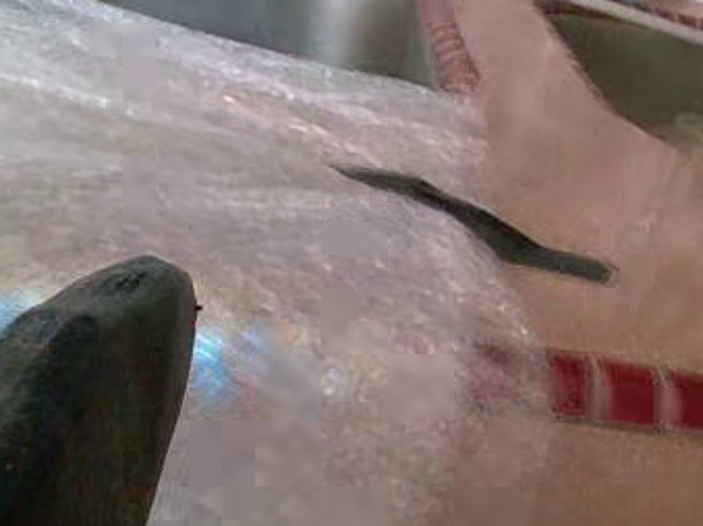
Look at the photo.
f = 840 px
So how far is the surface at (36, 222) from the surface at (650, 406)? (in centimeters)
16.4 cm.

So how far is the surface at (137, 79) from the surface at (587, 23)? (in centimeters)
45.2 cm.

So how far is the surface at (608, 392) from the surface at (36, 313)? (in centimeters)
17.5 cm.

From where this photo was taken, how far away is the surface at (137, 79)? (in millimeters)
276 mm.

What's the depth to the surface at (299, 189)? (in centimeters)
24.5 cm.

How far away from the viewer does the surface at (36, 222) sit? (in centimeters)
20.3 cm.

